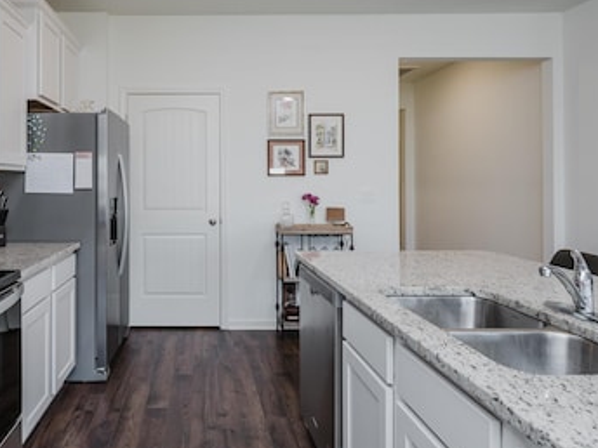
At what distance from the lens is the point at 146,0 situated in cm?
339

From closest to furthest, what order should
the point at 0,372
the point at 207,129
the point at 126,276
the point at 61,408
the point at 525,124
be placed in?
the point at 0,372 < the point at 61,408 < the point at 126,276 < the point at 207,129 < the point at 525,124

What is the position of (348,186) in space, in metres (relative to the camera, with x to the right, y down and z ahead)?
(0.40, -0.35, 4.22)

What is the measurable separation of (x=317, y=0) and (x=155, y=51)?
1421 millimetres

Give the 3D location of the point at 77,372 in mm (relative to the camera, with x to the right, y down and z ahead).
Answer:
(-1397, 927, 2802)

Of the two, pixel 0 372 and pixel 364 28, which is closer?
pixel 0 372

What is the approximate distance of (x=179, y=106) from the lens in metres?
3.86

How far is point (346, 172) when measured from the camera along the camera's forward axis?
421 cm

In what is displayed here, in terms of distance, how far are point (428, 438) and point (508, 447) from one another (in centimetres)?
31

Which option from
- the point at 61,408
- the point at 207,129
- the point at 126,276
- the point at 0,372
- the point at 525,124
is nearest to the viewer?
the point at 0,372

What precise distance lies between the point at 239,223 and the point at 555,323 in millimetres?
2854

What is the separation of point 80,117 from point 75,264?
923 mm

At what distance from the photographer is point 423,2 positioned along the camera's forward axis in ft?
12.7

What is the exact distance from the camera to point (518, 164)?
4.97 m

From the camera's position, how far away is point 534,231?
190 inches

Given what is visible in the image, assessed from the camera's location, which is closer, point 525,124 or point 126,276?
point 126,276

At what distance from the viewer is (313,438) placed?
7.55 ft

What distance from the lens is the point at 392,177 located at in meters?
4.28

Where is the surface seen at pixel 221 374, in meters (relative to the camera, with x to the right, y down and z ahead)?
(-0.54, 0.98, 3.12)

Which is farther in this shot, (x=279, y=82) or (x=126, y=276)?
(x=279, y=82)

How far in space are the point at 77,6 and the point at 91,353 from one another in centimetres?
271

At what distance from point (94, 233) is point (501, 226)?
4140 millimetres

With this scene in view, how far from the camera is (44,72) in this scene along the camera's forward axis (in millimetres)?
2654
